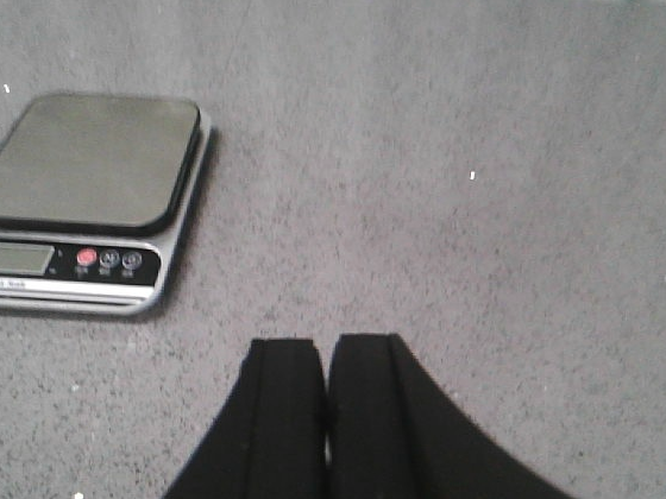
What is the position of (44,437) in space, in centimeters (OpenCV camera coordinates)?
(-15.7, 10.2, 32.2)

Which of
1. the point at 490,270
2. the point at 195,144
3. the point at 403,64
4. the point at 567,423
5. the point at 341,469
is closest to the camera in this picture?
the point at 341,469

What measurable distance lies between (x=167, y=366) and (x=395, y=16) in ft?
1.510

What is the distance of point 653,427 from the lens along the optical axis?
345 mm

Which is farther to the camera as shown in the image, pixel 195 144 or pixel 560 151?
pixel 560 151

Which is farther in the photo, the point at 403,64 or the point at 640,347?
the point at 403,64

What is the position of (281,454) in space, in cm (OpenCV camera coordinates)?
(-0.7, 2.7, 7.9)

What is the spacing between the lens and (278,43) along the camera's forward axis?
585mm

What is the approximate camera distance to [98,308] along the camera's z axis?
0.353 meters

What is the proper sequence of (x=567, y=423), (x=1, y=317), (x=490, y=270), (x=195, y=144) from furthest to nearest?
(x=195, y=144)
(x=490, y=270)
(x=1, y=317)
(x=567, y=423)

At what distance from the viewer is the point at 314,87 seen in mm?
540

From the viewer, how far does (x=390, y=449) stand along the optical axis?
83 millimetres

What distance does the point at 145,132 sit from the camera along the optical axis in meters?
0.433

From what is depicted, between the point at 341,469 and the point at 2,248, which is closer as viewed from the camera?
the point at 341,469

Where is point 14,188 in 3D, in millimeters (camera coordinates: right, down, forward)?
(-215, -41, 391)

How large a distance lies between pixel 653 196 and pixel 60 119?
1.510 feet

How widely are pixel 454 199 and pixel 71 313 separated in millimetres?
284

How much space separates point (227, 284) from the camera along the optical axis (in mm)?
392

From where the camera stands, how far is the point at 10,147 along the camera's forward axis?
414 millimetres

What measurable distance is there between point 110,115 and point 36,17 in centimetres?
24.9

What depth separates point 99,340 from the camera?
36.0 centimetres

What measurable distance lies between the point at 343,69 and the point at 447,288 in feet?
0.871

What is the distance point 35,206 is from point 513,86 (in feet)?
1.393
